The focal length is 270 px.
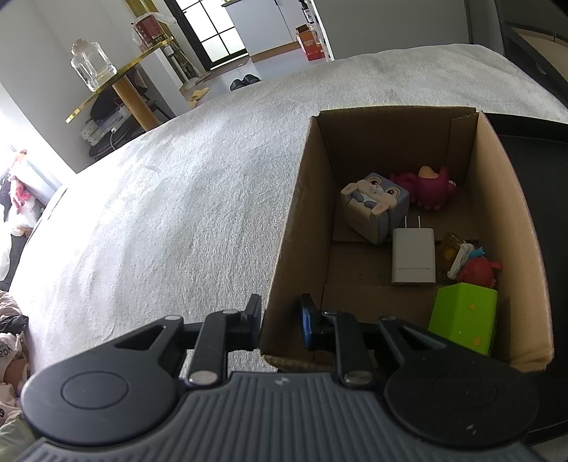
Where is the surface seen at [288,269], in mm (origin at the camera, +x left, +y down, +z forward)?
(-4, 16, 131)

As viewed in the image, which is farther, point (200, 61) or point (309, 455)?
point (200, 61)

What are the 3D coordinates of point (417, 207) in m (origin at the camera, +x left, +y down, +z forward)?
(-0.116, -0.025, 0.203)

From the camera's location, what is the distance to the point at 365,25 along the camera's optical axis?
95.2cm

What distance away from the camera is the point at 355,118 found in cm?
18.6

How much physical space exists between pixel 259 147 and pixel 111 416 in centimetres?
37.3

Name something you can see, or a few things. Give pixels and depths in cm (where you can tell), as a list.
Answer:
- cardboard box [511, 227]
- white charger [414, 258]: 16.9 cm

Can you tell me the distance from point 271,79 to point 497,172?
0.555 m

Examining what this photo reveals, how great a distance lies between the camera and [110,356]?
58 millimetres

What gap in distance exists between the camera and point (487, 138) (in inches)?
5.21

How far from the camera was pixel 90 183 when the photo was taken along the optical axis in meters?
0.657

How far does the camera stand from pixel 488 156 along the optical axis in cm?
13.5

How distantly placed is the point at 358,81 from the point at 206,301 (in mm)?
433

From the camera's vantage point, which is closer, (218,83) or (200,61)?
(218,83)

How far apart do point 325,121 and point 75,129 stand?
5.225ft

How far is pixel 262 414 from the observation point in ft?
0.154

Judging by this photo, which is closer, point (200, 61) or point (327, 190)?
point (327, 190)

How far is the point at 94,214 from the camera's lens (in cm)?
50.0
